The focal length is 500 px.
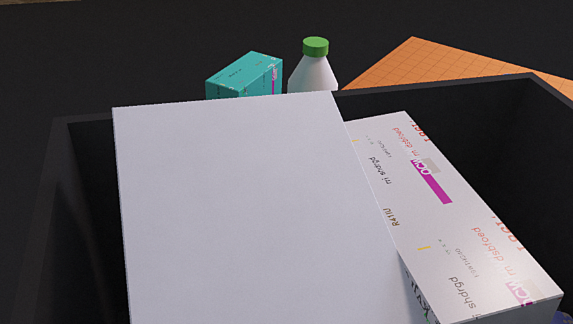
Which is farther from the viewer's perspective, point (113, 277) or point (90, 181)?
point (113, 277)

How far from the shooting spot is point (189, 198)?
26.3cm

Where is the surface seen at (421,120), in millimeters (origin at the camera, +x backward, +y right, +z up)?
(-433, 117, 36)

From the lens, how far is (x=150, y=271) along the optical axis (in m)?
0.236

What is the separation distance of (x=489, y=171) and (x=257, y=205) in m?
0.317

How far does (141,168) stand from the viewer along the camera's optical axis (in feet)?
0.883

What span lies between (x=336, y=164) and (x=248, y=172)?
0.053m

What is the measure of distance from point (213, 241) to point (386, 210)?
4.05 inches

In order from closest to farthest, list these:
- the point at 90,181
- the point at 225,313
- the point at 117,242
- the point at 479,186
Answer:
1. the point at 225,313
2. the point at 90,181
3. the point at 117,242
4. the point at 479,186

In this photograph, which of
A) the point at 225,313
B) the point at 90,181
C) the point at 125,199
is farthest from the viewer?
the point at 90,181

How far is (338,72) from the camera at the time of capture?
2671mm

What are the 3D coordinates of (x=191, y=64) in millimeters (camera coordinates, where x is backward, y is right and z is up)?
(-2684, -513, 527)

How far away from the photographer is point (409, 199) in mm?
295

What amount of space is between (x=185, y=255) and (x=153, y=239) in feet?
0.060

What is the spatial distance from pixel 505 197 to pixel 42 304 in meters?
0.416

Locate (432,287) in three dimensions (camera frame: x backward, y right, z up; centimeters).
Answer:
(-24.4, 7.1, -6.1)

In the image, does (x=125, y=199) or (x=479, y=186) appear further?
(x=479, y=186)

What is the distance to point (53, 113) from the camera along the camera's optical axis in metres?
2.240

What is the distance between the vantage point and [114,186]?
394 mm

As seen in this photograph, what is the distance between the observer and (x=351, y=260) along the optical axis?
256mm

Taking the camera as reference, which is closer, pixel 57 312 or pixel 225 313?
pixel 225 313

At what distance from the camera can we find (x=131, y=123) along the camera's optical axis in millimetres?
286

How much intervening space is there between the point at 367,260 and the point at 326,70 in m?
0.368
